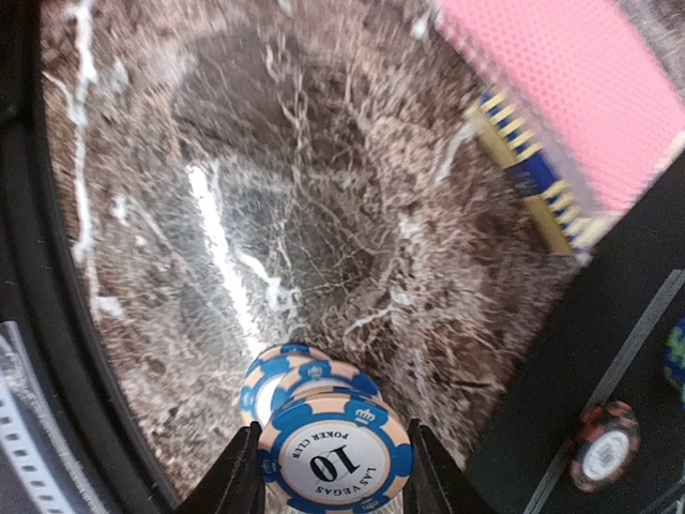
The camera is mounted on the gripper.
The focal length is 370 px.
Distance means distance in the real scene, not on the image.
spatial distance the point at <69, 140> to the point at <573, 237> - 210 mm
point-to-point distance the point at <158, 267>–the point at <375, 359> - 91 mm
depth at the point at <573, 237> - 107 mm
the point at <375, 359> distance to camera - 133 mm
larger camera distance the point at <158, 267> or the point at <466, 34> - the point at <158, 267>
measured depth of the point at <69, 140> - 132 mm
